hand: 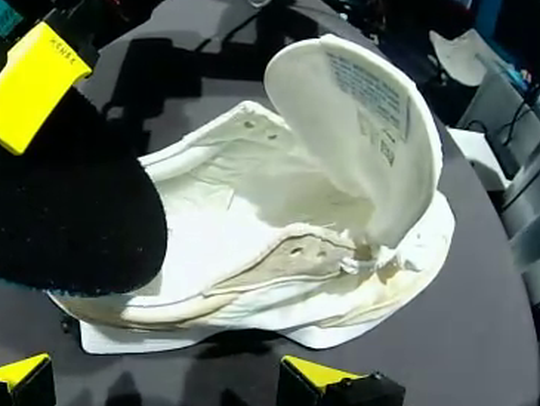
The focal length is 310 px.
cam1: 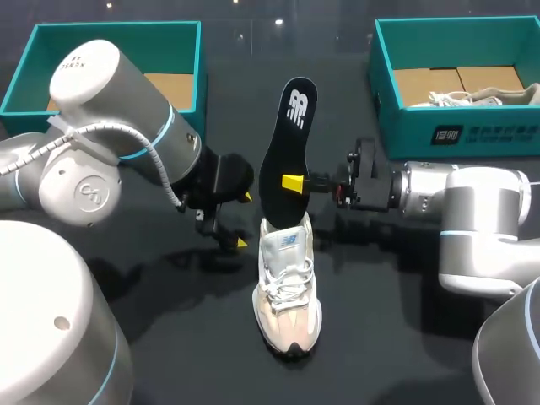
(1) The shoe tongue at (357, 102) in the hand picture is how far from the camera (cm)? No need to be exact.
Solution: 11 cm
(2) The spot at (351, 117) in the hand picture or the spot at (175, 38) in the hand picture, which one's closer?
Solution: The spot at (351, 117) in the hand picture
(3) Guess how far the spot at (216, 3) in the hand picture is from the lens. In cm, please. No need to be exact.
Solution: 51 cm
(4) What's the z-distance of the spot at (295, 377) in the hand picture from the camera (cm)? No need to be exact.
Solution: 9 cm
